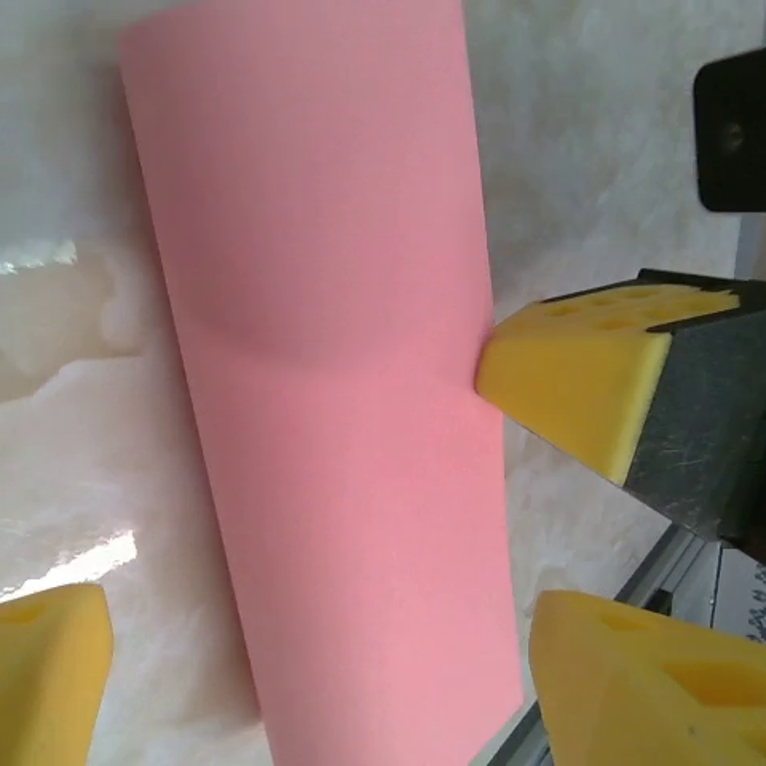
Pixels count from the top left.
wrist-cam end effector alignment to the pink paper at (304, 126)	Left 0.3 centimetres; up 6.5 centimetres.
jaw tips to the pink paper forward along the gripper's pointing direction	5.0 centimetres.
